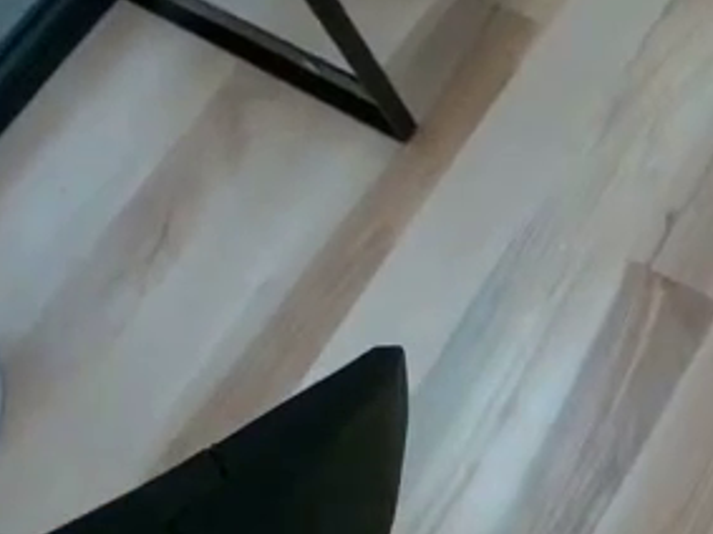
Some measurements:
In camera coordinates, the spot at (323, 343) has a depth of 35.3 cm.
The vector from the spot at (376, 250) to the spot at (323, 343) has a length of 4.5 cm.
The spot at (376, 250) is at a depth of 35.9 cm.
The distance between the lens and the spot at (16, 99) is 46.4 cm.
The Euclidean distance from the spot at (449, 230) to the spot at (643, 104) measures 10.1 cm.
